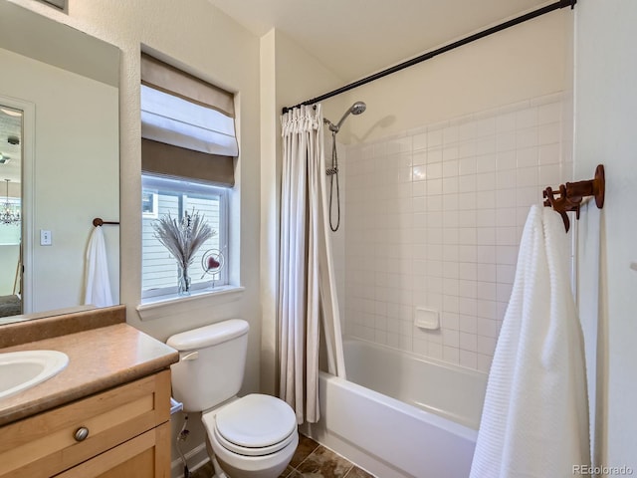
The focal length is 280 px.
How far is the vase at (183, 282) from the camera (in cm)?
160.3
